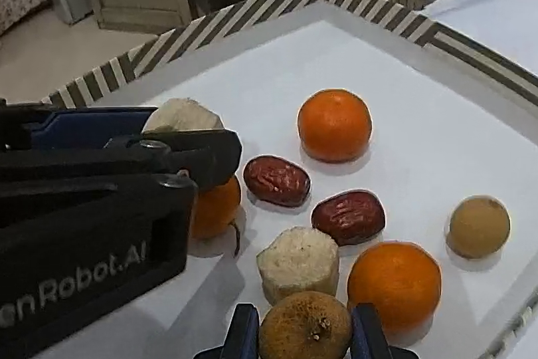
**Question:** Could you tell me the width of the orange at pixel [335, 118]? Use centimetres. Leave out the unit.
**Answer:** 3.3

**Question:** Which of the orange at pixel [335, 118] and the small round brown fruit at pixel [306, 331] is at the greater distance from the camera?
**Answer:** orange

